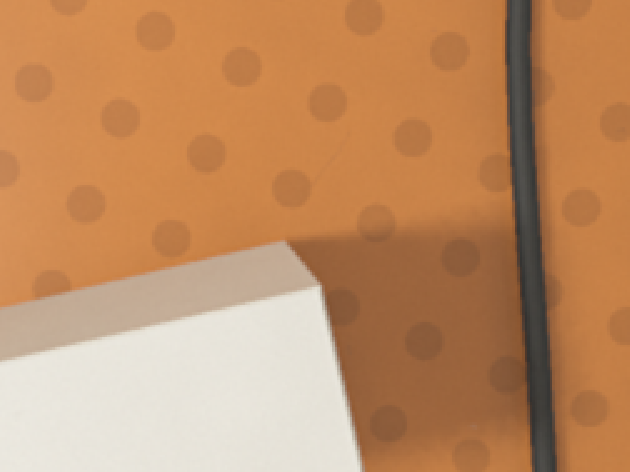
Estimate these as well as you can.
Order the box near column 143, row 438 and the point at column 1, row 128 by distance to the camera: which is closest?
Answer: The box near column 143, row 438
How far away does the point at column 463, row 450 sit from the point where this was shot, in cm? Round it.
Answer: 31 centimeters
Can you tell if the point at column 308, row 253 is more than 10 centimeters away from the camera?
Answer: Yes
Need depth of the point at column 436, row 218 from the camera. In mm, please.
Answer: 299 millimeters
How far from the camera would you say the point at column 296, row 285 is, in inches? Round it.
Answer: 9 inches
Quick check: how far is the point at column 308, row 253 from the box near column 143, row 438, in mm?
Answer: 97 millimeters
